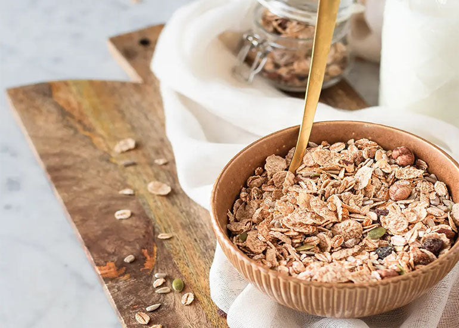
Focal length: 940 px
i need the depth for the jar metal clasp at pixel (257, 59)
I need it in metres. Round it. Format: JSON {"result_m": 0.68}
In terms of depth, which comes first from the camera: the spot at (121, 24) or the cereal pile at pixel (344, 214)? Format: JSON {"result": "cereal pile at pixel (344, 214)"}
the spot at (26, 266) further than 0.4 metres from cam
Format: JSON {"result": true}
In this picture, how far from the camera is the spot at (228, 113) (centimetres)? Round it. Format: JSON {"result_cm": 64}
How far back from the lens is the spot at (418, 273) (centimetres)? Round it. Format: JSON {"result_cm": 47}
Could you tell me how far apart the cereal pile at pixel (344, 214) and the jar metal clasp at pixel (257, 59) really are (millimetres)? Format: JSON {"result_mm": 196}
